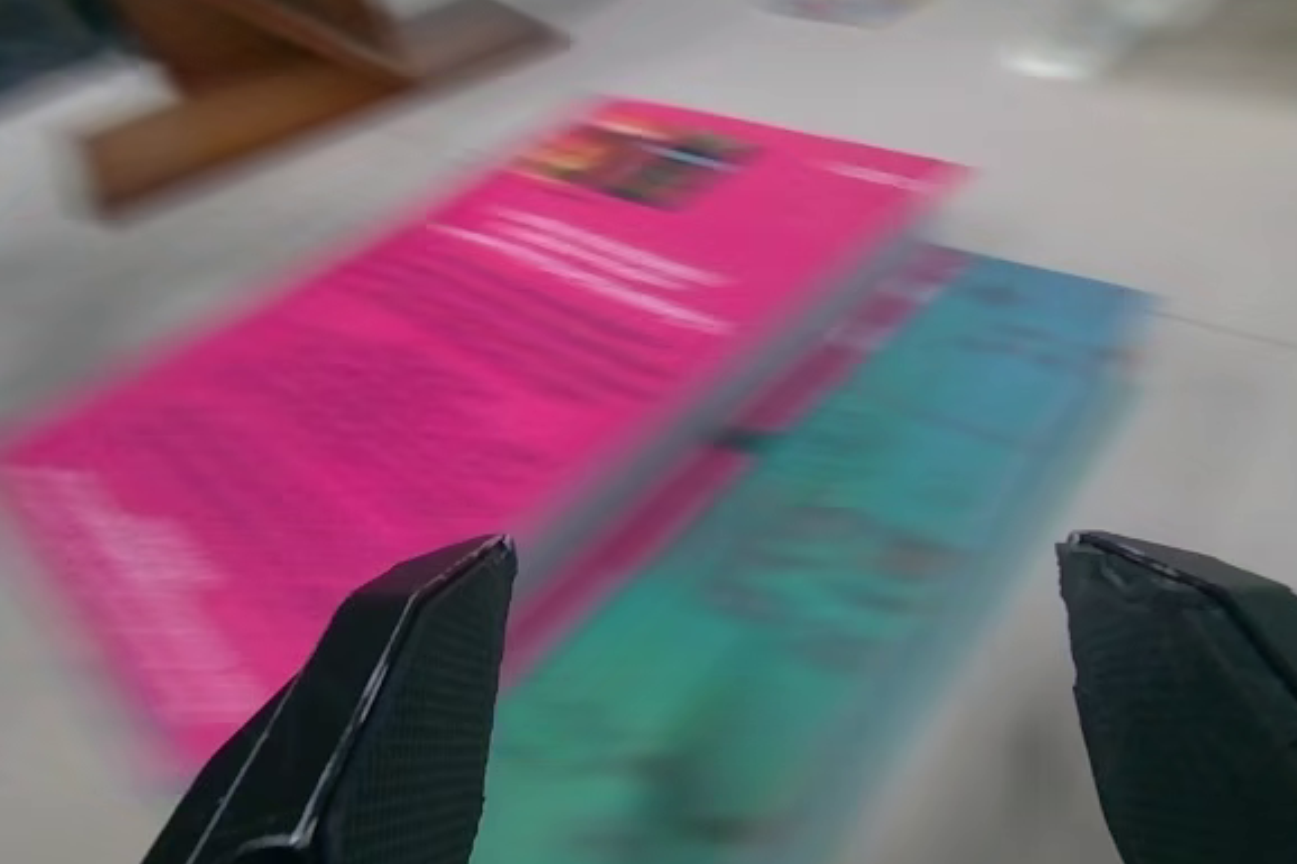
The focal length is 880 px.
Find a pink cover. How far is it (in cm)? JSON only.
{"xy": [431, 391], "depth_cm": 21.9}
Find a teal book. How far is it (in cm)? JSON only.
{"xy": [685, 757], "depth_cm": 15.6}
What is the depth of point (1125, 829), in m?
0.08
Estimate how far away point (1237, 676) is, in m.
0.07
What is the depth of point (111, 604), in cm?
18.4
